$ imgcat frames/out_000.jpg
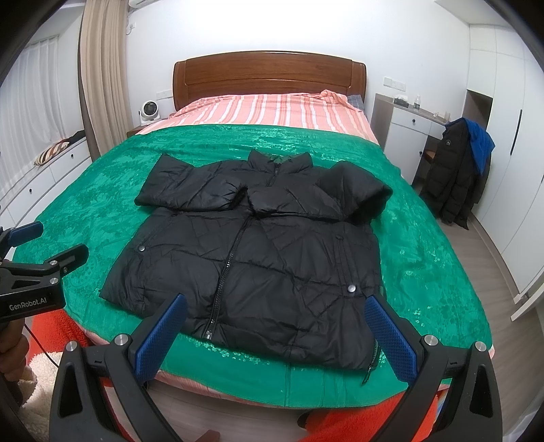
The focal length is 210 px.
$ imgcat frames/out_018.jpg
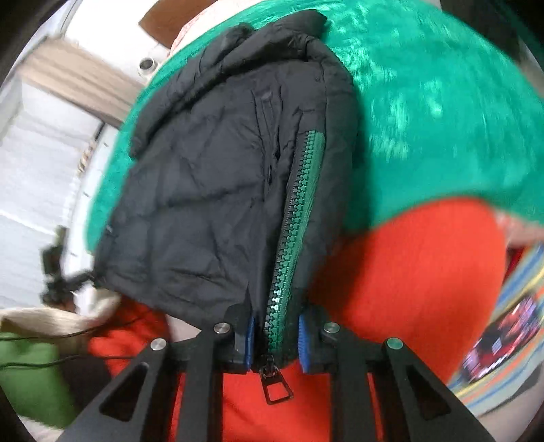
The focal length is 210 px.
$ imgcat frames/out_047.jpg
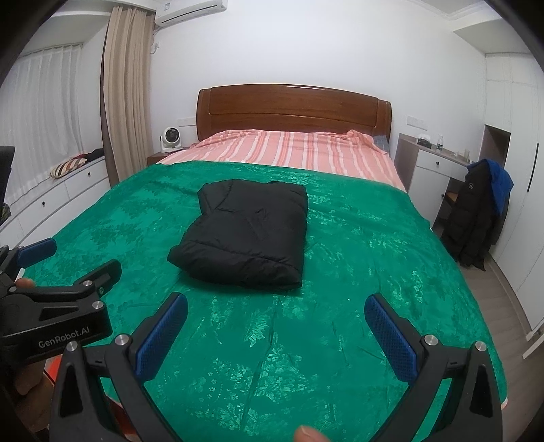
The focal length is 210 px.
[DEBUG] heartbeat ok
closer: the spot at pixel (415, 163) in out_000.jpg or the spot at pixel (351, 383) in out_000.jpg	spot at pixel (351, 383) in out_000.jpg
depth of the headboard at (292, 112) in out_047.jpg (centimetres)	159.7
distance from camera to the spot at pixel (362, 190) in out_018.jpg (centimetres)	13.8
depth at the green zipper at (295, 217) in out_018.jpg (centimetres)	9.2
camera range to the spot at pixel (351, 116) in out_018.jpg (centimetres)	11.7
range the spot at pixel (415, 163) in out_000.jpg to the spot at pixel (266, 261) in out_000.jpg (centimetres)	199.8
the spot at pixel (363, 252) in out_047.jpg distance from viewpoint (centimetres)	55.2
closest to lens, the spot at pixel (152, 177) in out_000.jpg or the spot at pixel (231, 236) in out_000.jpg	spot at pixel (231, 236) in out_000.jpg
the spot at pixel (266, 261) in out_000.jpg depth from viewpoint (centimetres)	34.8
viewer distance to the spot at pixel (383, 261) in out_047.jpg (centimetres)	52.4
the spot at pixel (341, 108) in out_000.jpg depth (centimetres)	149.7
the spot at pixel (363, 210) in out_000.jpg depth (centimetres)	44.7
